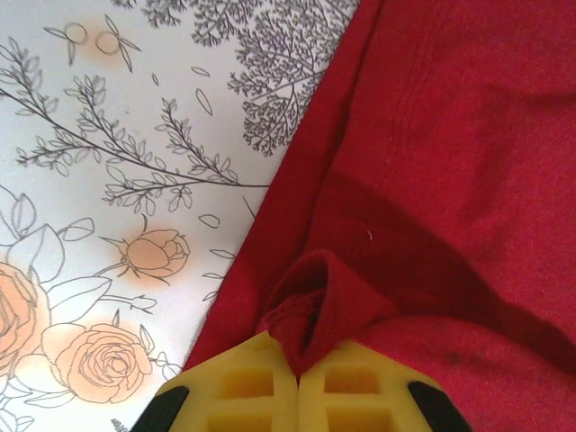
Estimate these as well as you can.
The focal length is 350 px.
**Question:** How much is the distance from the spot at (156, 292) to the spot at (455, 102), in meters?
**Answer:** The spot at (156, 292) and the spot at (455, 102) are 0.13 meters apart.

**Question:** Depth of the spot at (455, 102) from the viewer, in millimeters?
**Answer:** The spot at (455, 102) is at a depth of 130 millimeters.

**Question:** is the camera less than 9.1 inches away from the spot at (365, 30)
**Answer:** yes

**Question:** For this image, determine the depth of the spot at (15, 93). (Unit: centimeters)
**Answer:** From where the picture was taken, the spot at (15, 93) is about 10 centimeters away.

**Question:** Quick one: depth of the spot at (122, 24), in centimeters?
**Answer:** The distance between the lens and the spot at (122, 24) is 11 centimeters.

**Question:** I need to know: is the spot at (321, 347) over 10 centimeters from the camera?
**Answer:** no

